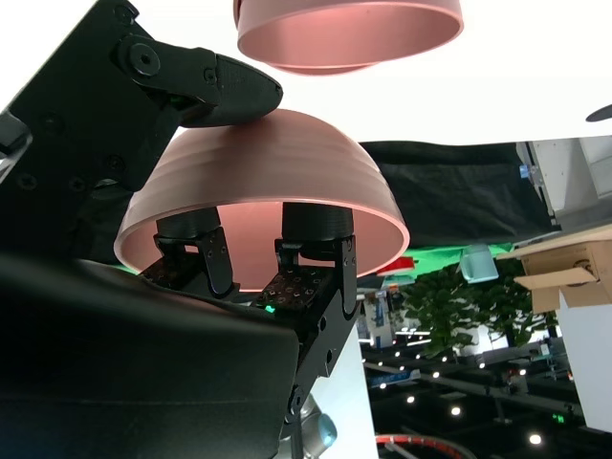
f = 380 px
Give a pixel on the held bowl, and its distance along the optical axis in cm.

(259, 196), 11 centimeters

